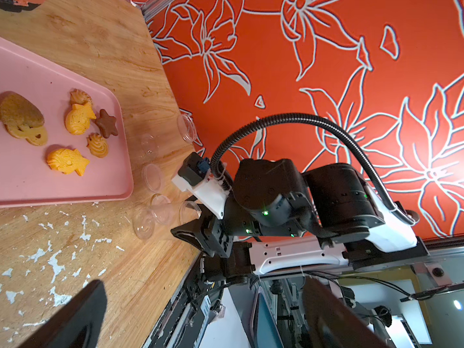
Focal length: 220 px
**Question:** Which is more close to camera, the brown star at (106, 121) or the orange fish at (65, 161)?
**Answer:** The orange fish

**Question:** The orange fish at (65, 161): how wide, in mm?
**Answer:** 34 millimeters

